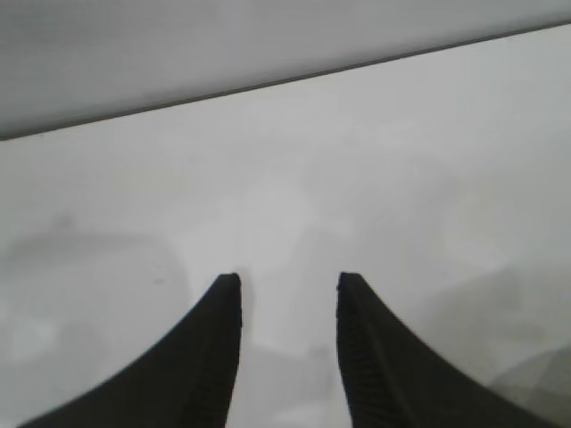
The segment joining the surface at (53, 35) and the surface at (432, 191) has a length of 215 mm.
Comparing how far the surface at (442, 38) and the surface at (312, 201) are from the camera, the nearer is the surface at (312, 201).
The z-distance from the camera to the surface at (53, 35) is 193 mm.
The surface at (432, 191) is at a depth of 283 mm.
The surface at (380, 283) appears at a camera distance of 261 mm.
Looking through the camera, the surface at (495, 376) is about 259 mm away.
